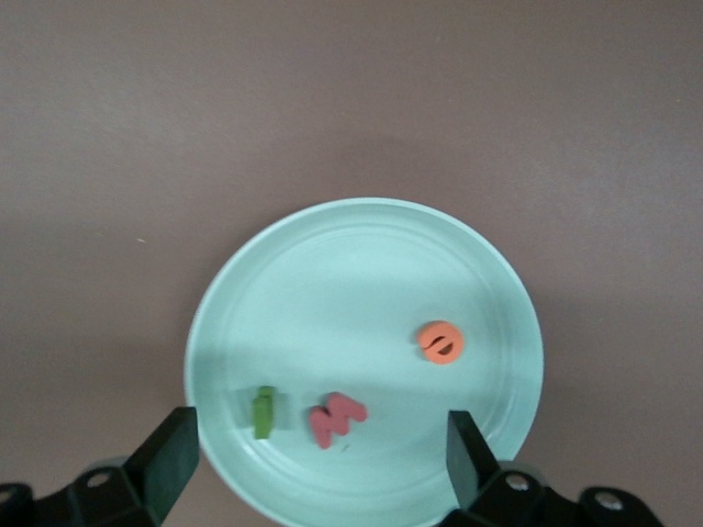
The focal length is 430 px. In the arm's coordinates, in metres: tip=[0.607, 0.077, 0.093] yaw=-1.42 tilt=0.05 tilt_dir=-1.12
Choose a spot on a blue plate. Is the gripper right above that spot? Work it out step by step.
Blue plate: at (313, 313)
Going straight down, the gripper lands at: (326, 350)
Gap right in the image: about -0.008 m
Gap up in the image: about 0.023 m
Image right, in the arm's axes = (cos(yaw), sin(yaw)) = (cos(-1.42), sin(-1.42)) = (0.150, -0.989)
Image up, in the arm's axes = (-sin(yaw), cos(yaw)) = (0.989, 0.150)
Move = gap right * image right + gap up * image up = -0.008 * (0.150, -0.989) + 0.023 * (0.989, 0.150) = (0.022, 0.011) m
Target = tip + move = (0.607, 0.077) + (0.022, 0.011) = (0.629, 0.088) m
Length of the move = sqrt(0.022^2 + 0.011^2) = 0.025 m
Lined up (within 0.02 m)? 0.025 >= 0.02, so no
